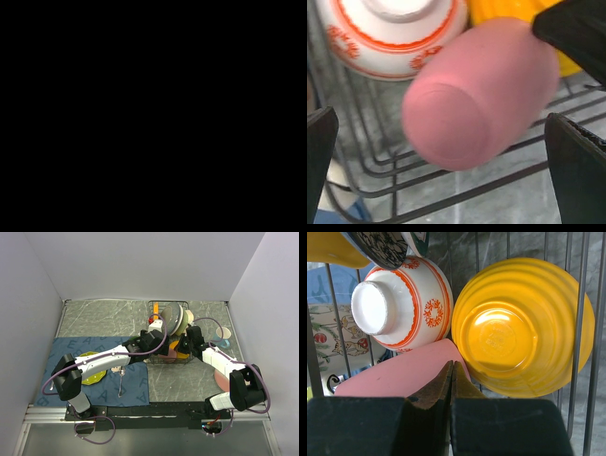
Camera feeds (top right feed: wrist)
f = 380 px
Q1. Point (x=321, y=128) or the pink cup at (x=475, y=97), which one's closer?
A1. Point (x=321, y=128).

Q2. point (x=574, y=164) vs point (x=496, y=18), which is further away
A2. Point (x=496, y=18).

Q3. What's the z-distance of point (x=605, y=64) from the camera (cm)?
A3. Approximately 20.2 cm.

